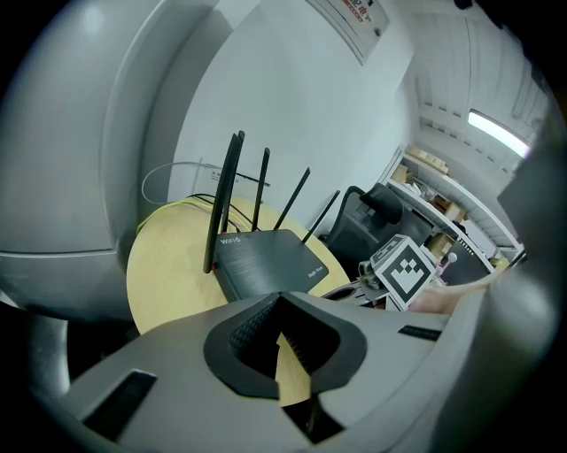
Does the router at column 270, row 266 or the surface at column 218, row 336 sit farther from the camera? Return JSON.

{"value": "router at column 270, row 266"}

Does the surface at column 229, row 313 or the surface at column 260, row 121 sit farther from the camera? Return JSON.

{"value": "surface at column 260, row 121"}

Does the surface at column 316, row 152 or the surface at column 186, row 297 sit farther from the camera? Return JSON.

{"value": "surface at column 316, row 152"}

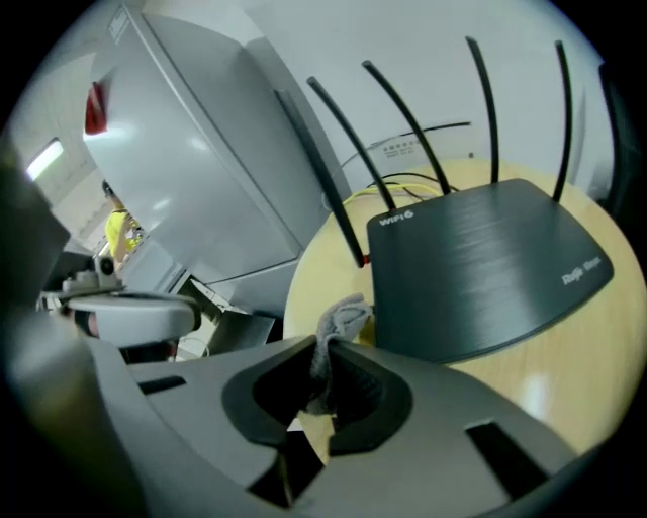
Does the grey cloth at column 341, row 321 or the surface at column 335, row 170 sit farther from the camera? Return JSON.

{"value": "surface at column 335, row 170"}

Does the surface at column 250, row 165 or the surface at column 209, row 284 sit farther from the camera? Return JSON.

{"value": "surface at column 209, row 284"}

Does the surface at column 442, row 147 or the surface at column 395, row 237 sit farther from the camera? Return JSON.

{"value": "surface at column 442, row 147"}

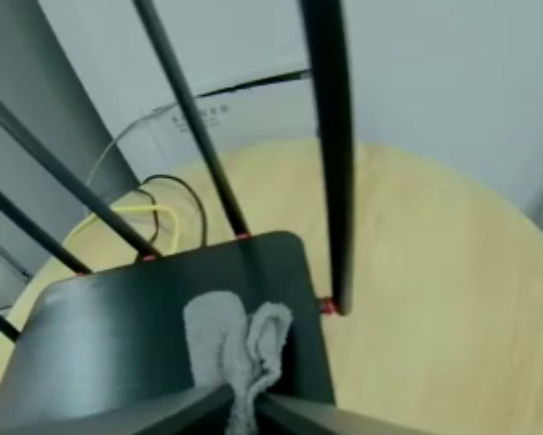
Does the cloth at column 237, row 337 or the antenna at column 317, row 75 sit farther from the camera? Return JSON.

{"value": "cloth"}

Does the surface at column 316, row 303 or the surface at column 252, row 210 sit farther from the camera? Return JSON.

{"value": "surface at column 252, row 210"}

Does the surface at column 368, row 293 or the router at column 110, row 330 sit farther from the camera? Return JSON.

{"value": "surface at column 368, row 293"}

